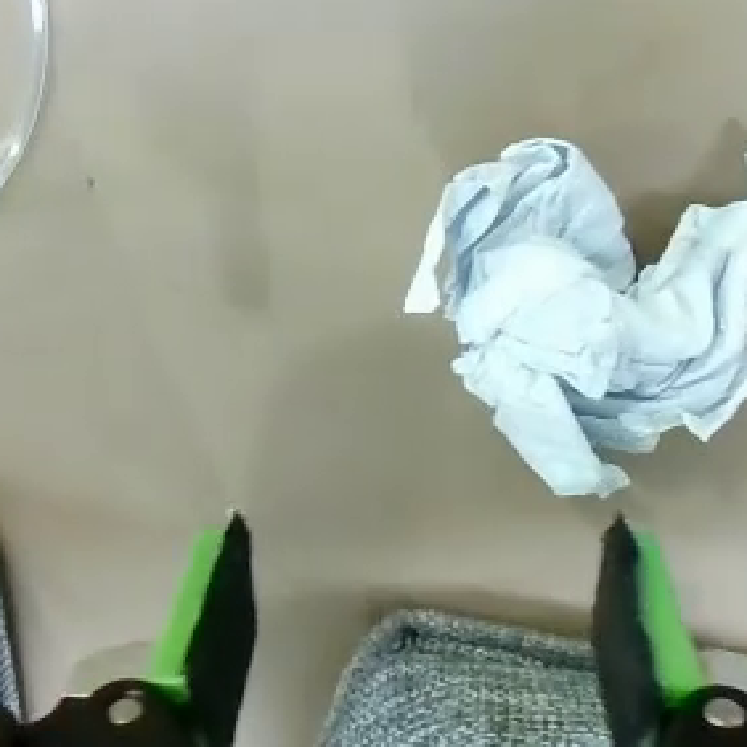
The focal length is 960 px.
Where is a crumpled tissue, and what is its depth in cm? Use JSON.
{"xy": [607, 316], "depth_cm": 14.9}
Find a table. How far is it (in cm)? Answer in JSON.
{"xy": [313, 11], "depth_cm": 14.9}
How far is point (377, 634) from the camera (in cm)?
19.5
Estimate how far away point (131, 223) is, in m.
0.163
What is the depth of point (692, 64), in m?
0.150
